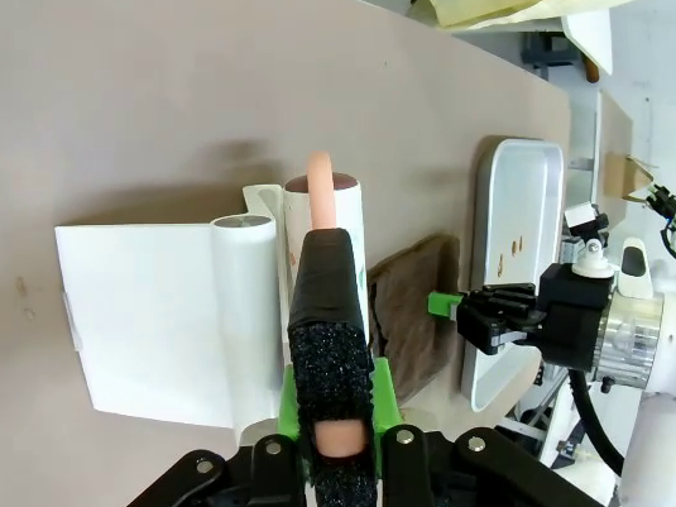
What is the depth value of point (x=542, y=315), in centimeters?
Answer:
35.1 centimeters
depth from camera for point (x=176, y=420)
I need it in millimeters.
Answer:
211 millimeters
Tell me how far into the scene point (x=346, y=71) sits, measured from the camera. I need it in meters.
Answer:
0.323 meters
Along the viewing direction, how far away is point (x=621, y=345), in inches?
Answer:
12.0 inches
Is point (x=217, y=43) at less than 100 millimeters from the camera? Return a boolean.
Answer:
false
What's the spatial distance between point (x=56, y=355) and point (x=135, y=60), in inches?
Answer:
6.2 inches
